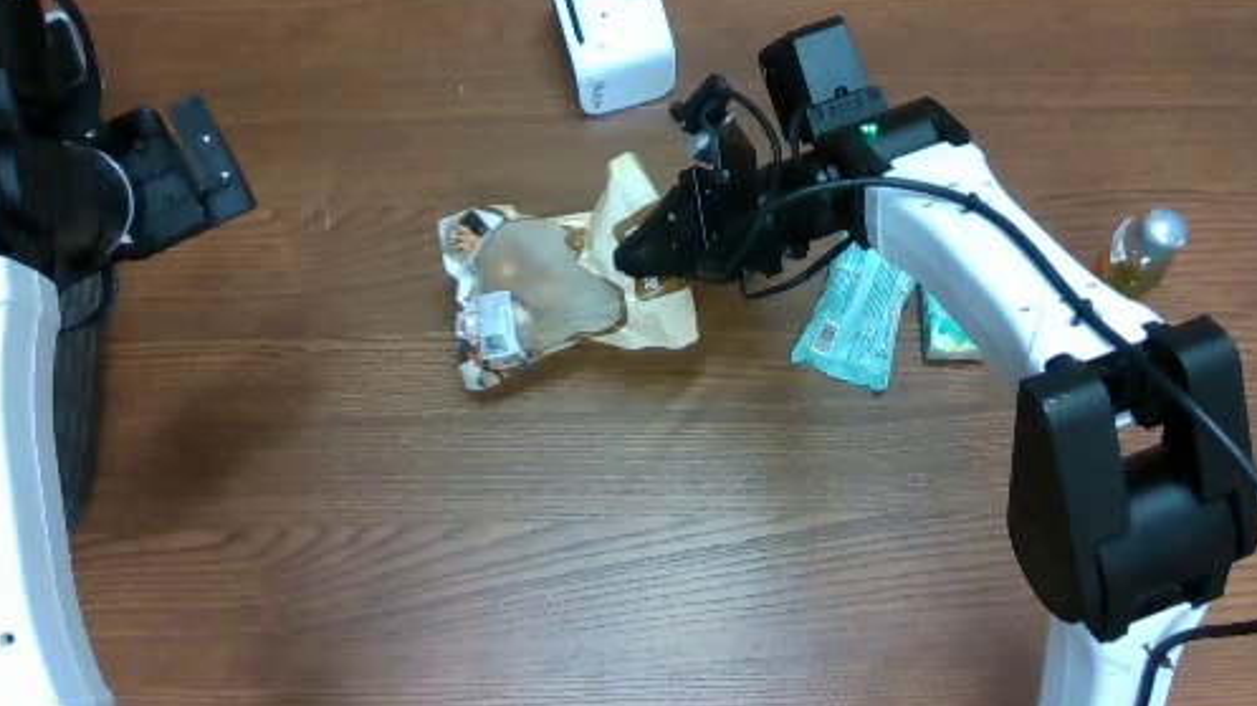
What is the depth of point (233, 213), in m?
0.619
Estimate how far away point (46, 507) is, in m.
0.423
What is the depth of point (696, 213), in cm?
75.6
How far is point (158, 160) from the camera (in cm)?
59.3
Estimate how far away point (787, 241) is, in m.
0.762
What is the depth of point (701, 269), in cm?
76.3
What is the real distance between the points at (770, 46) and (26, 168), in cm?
45.1
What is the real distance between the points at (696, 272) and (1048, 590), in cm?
31.9
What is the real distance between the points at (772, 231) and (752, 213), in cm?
1.8
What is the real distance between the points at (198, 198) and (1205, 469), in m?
0.499
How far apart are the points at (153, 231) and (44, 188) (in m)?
0.155
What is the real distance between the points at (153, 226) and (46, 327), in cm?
16.7
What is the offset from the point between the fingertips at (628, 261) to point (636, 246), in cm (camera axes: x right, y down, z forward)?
0.5, -1.0, -1.2
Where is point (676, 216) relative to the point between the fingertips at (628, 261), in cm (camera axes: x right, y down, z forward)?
3.4, -2.9, -3.3
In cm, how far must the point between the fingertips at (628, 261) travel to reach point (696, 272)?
9.7
